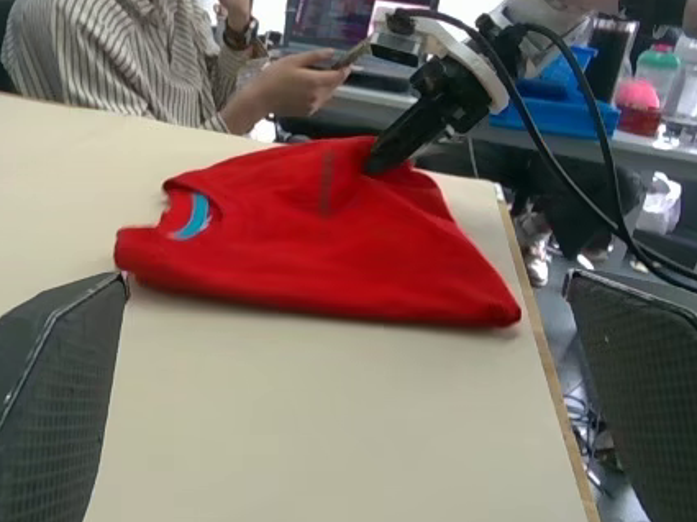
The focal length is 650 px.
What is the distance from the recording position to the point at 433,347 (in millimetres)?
342

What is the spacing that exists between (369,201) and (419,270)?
94mm

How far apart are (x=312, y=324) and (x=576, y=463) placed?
0.136 metres

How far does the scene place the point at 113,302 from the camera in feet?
0.298

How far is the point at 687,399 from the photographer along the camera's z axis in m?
0.077

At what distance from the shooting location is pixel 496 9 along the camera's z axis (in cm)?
48.6

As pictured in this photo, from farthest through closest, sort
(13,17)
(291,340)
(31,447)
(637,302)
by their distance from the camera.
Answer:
(13,17) → (291,340) → (637,302) → (31,447)

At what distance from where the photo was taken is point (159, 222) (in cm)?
40.8

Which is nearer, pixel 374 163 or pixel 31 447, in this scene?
pixel 31 447

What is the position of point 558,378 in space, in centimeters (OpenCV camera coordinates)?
(10.6, 5.9, 34.2)

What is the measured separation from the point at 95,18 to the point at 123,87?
0.092 meters

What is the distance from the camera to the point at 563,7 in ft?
1.486

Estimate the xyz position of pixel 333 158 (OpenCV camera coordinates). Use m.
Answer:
(-0.012, -0.080, 0.507)

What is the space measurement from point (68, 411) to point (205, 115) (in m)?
0.903

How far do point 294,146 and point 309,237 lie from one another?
13.3 centimetres

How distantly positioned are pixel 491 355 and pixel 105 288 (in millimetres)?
283

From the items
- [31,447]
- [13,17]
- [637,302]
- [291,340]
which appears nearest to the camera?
[31,447]

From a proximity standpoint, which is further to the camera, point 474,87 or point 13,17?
point 13,17

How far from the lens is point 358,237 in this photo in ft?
1.423

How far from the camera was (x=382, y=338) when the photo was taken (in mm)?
337

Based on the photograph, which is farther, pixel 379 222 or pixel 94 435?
pixel 379 222

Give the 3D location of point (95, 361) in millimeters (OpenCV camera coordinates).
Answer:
(-34, 13, 83)

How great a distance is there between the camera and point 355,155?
20.22 inches
